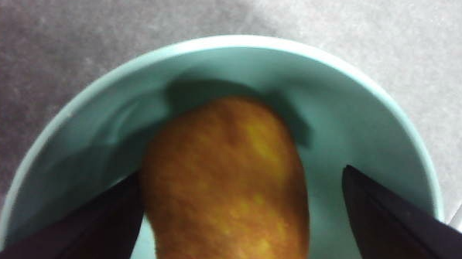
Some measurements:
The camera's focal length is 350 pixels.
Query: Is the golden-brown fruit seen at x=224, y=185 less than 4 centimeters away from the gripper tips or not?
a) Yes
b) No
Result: a)
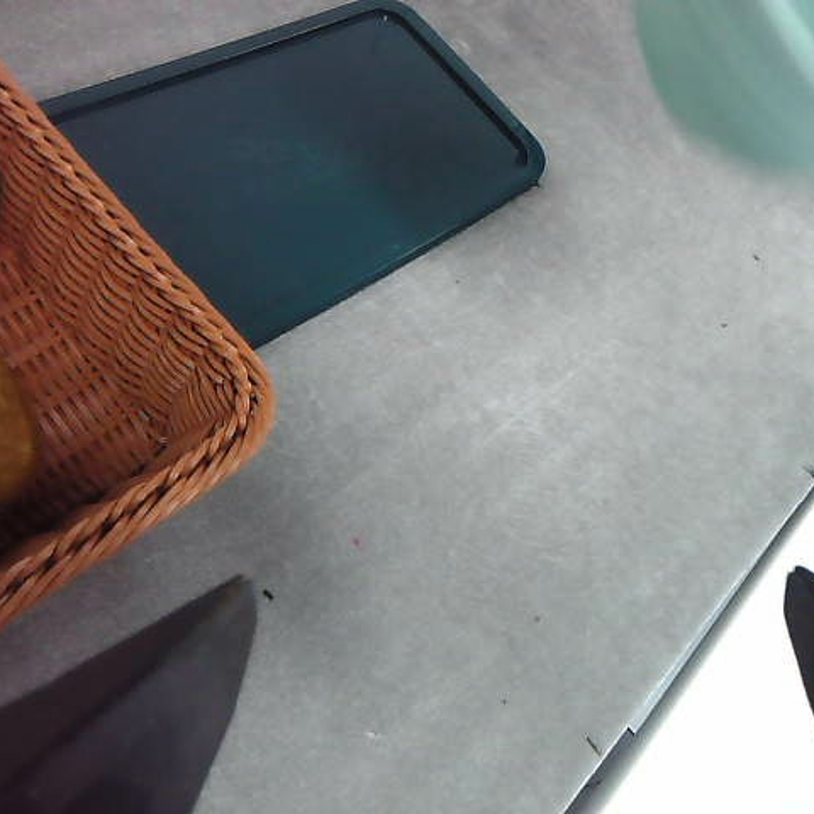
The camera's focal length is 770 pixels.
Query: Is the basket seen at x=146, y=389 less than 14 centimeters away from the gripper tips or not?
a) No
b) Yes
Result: a)
